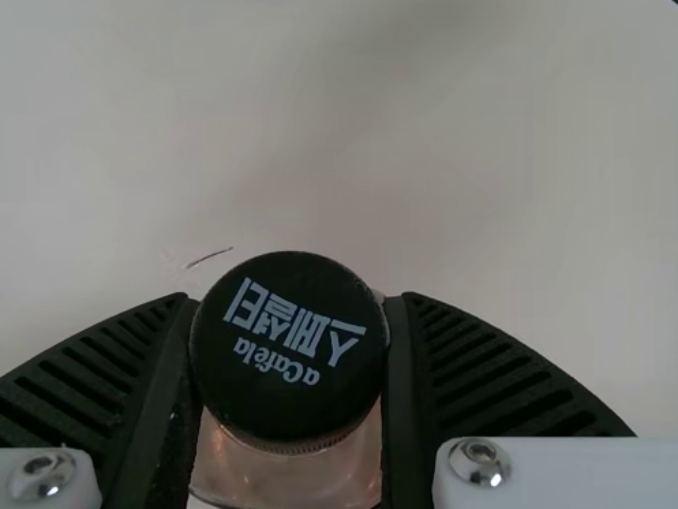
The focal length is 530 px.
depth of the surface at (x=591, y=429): 3 in
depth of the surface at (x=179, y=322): 4 in
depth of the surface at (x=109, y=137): 13 in
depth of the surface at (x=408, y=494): 3 in
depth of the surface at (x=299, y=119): 13 in
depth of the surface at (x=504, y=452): 3 in
